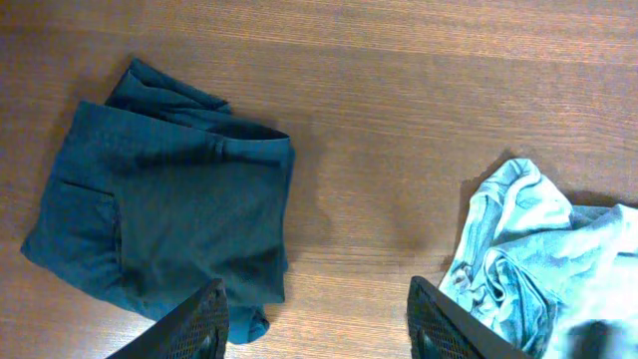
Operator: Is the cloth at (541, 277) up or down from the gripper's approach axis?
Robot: down
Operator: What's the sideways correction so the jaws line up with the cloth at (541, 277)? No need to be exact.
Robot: 10 in right
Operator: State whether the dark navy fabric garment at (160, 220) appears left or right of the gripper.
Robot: left
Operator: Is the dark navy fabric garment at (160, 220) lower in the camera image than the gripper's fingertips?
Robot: no
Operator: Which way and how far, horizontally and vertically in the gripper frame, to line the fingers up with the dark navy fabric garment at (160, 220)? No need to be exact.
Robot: 6 in left, 4 in down
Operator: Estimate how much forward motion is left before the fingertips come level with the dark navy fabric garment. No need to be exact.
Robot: around 8 in
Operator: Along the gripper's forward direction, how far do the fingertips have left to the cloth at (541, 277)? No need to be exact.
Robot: around 8 in
